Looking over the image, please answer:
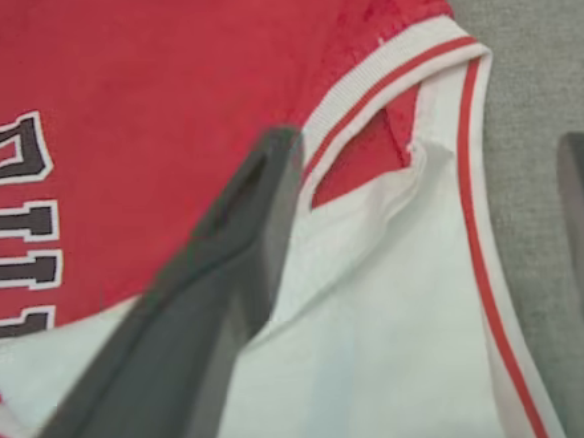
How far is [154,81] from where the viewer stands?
23.1cm

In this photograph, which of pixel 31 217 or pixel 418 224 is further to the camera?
pixel 31 217

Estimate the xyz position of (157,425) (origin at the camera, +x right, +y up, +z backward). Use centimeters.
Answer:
(-1.2, -1.9, -7.0)

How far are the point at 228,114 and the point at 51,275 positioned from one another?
7.2 centimetres

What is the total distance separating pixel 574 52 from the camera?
7.51 inches

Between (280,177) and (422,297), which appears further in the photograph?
(422,297)

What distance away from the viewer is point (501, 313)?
169 mm

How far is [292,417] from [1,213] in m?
0.12

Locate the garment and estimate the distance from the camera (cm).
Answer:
(120, 40), 23.7 cm

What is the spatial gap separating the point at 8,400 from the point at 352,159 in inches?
4.26

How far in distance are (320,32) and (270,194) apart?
0.14 metres

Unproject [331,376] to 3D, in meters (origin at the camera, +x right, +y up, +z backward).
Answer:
(0.011, -0.040, -0.178)

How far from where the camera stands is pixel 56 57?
0.24 meters

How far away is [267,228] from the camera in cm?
8.9

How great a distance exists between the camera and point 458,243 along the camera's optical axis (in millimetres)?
175

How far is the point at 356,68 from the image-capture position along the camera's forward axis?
20.1 centimetres

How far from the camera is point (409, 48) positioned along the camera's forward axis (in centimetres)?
19.6

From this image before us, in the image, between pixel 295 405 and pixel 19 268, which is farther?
pixel 19 268
